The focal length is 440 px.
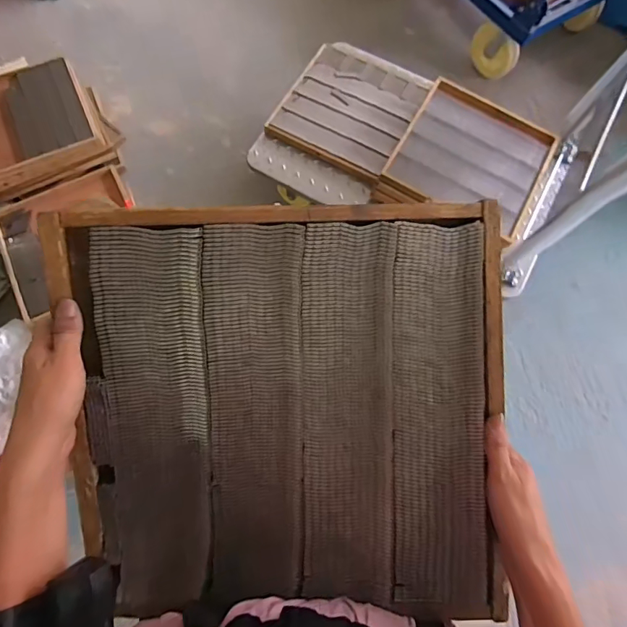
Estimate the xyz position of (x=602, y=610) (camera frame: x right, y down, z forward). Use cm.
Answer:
(73.4, 75.6, 118.8)

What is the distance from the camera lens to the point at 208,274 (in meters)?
0.370

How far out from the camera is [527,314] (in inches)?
55.65

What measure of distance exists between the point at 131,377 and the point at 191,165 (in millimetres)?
1363

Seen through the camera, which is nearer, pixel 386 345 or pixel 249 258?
pixel 249 258

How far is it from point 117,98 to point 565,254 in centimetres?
166.0

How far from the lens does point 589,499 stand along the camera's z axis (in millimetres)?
1261

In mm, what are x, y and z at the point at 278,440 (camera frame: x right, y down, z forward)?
(-36, 121, 424)

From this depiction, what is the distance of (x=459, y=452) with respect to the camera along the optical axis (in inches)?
16.88

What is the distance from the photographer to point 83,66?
1648 millimetres

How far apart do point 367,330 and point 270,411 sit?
0.120 meters

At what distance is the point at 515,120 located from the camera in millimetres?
1307

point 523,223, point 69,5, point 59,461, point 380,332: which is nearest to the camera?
point 59,461

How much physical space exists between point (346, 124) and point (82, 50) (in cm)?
119.2

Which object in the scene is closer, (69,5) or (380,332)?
(380,332)

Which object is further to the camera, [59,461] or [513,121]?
[513,121]

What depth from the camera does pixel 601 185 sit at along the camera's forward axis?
85.7cm

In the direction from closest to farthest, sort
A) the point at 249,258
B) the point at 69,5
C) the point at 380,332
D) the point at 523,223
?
the point at 249,258
the point at 380,332
the point at 523,223
the point at 69,5

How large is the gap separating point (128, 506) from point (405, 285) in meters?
0.335

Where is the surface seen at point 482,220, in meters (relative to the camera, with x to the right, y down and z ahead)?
(0.159, -0.090, 0.419)

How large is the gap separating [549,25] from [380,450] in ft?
5.492

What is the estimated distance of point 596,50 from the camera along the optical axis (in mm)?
1765

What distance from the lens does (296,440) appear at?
1.399ft
